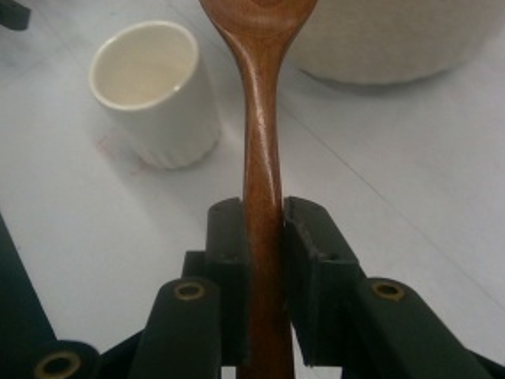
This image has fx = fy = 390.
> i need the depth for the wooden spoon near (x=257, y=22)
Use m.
I'd estimate 0.120 metres.
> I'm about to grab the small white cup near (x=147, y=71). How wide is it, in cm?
About 5.7 centimetres across.
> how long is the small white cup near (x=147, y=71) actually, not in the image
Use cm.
Approximately 8.5 centimetres.
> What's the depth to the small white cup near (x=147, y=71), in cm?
24.4 centimetres.
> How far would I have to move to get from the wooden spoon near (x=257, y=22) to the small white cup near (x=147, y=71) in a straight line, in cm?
Roughly 14.1 centimetres.
